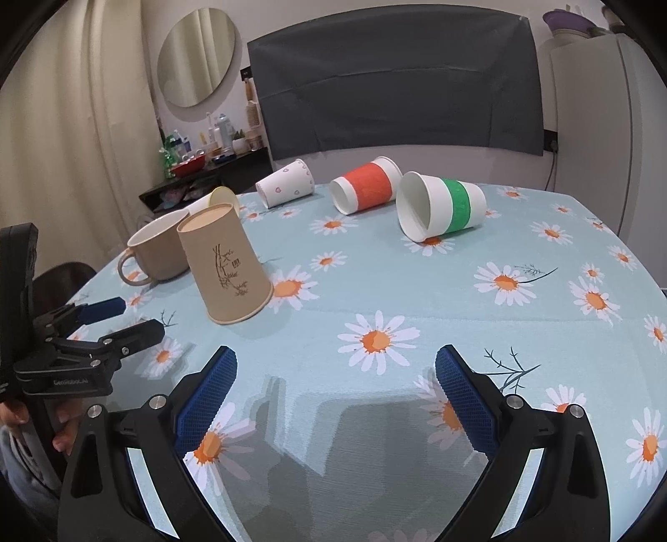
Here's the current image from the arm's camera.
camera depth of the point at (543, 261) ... 21 cm.
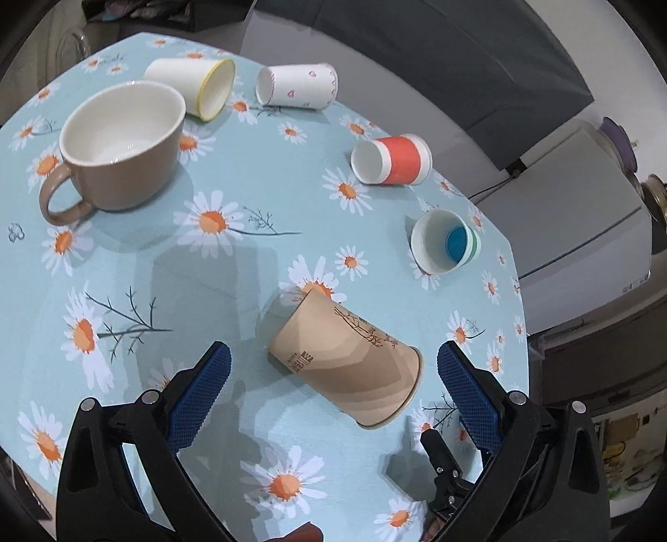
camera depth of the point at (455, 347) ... 10 cm.
